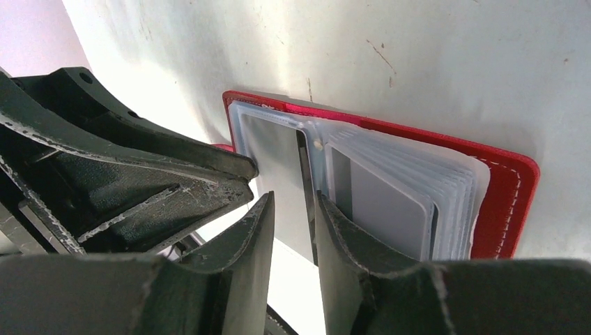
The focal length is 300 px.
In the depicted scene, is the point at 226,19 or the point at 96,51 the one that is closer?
the point at 226,19

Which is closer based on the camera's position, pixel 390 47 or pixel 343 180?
pixel 390 47

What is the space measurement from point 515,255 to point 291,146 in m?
0.10

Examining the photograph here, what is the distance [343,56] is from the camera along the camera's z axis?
11.2 cm

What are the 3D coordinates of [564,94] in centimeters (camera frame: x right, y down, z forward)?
(6.3, -1.7, 7.0)

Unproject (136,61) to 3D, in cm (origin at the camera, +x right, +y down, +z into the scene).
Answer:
(-15.6, -10.3, 28.8)

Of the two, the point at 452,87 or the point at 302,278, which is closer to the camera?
the point at 452,87

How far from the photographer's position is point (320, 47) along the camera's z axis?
118mm

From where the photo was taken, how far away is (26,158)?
0.13 metres

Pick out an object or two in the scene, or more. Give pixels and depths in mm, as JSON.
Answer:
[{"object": "grey card", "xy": [279, 154], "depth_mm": 158}]

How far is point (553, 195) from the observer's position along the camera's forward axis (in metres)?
0.08

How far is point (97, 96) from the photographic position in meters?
0.17

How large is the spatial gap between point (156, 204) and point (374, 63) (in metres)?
0.12

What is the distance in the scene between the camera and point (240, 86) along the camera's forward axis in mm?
173

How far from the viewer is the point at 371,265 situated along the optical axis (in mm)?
67

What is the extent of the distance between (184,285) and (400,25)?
92 millimetres

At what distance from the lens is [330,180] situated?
127 millimetres
